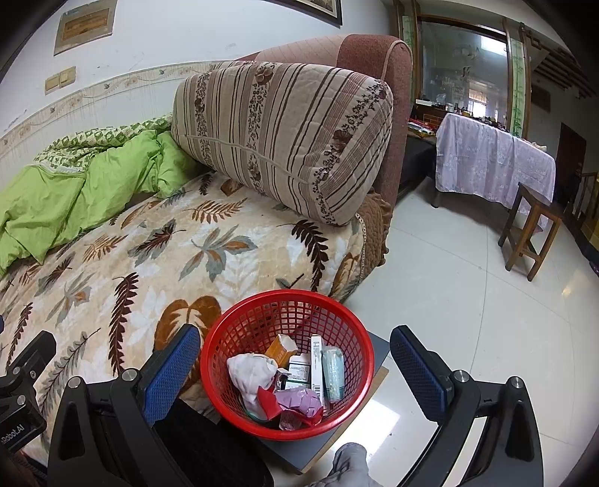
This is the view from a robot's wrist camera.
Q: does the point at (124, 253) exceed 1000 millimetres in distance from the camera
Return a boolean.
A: False
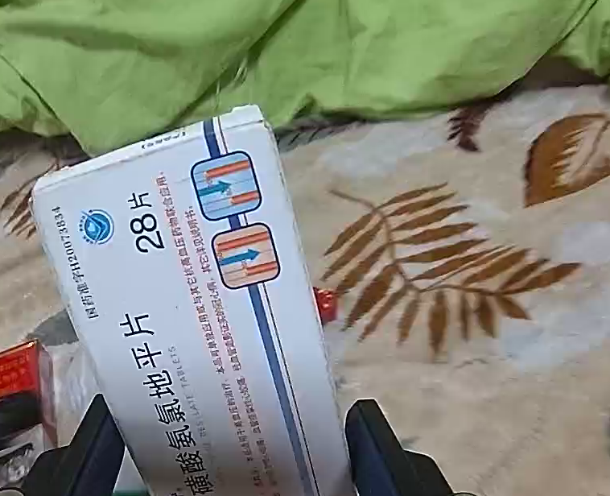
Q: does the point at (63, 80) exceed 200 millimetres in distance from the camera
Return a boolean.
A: True
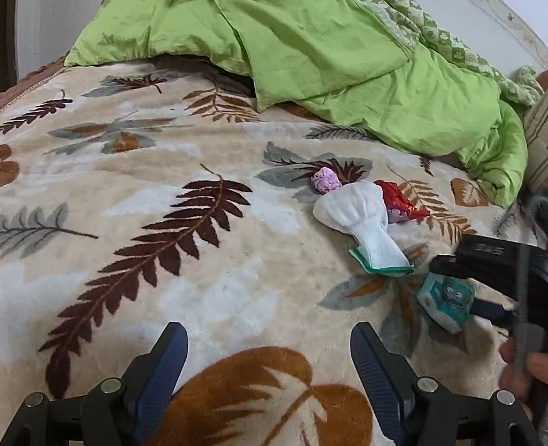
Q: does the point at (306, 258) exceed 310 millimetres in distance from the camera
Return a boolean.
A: False
